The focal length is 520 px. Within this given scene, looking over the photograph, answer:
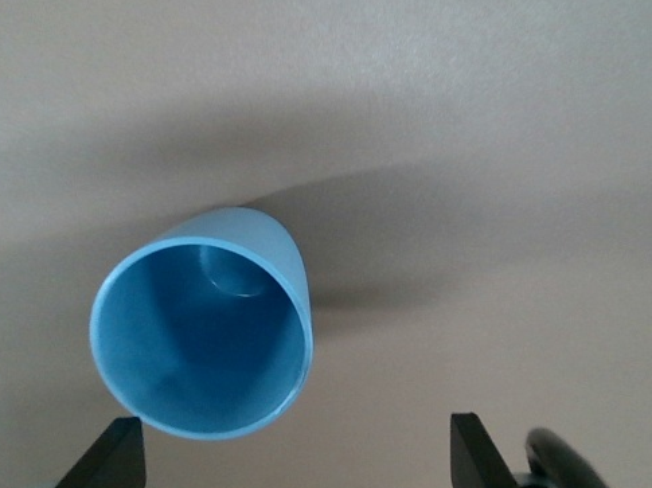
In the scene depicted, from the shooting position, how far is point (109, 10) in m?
0.257

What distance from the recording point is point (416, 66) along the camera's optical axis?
0.867 feet

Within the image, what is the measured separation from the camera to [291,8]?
0.257 meters

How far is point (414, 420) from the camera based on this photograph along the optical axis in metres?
0.321

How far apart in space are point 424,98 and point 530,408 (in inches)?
7.80

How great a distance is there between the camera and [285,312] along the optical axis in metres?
0.274

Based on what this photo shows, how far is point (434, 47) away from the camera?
0.262 meters

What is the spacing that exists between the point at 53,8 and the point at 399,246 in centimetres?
21.7

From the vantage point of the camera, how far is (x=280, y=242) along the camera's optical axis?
235 millimetres

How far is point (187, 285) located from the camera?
27.7 cm

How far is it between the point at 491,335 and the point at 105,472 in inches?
9.23

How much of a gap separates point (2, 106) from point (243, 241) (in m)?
0.175

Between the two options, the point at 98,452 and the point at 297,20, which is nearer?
the point at 98,452

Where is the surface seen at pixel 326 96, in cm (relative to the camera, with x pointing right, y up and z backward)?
(0.0, 7.7, -26.9)

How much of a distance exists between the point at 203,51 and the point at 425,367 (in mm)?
216

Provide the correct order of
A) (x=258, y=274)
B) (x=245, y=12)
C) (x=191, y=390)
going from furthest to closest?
(x=258, y=274) → (x=245, y=12) → (x=191, y=390)

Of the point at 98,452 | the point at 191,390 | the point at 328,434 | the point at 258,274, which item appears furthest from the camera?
the point at 328,434

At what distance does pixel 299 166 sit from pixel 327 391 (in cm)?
13.7

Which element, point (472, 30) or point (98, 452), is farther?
point (472, 30)

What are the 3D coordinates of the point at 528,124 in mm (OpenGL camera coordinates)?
(108, 64, -272)

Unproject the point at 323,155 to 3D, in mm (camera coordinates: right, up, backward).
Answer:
(-1, 48, -277)

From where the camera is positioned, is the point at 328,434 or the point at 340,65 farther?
the point at 328,434

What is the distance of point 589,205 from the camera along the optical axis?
28.4cm
